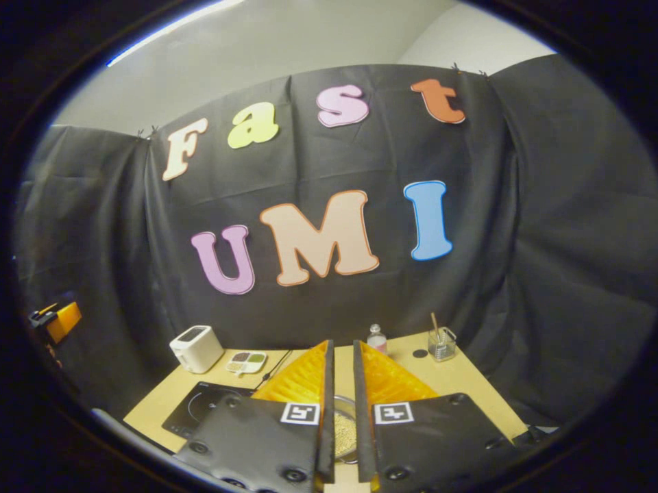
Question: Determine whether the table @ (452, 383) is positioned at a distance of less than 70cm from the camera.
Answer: yes

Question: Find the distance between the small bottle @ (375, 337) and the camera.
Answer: roughly 59.6cm

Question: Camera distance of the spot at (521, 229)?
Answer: roughly 64.3cm

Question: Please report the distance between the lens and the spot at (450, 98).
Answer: roughly 63.2cm

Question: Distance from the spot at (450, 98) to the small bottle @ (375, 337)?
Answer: roughly 110.1cm

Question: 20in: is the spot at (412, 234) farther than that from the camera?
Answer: yes

